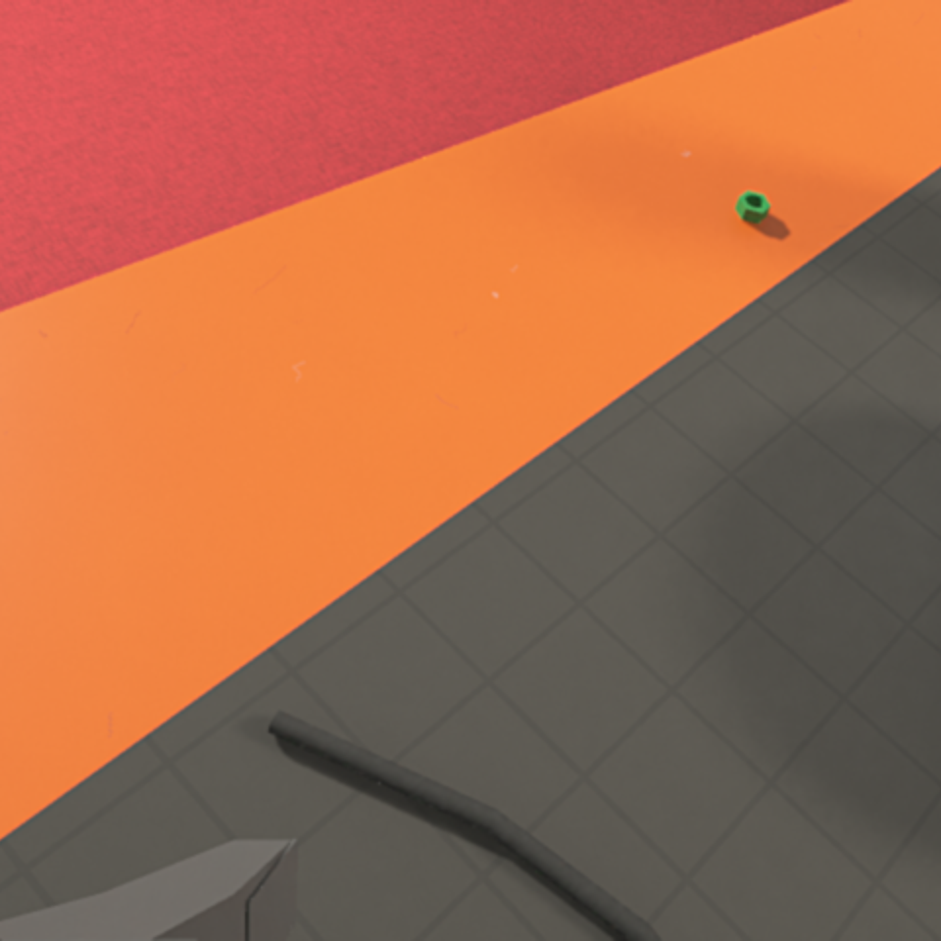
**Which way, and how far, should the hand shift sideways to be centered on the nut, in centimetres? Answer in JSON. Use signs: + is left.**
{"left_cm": -4.2}

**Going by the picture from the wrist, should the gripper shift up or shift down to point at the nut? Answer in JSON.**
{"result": "up"}

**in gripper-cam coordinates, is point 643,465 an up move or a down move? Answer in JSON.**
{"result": "up"}

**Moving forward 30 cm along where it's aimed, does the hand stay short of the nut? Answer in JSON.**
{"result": false}

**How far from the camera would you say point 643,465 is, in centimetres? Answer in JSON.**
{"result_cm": 28.1}

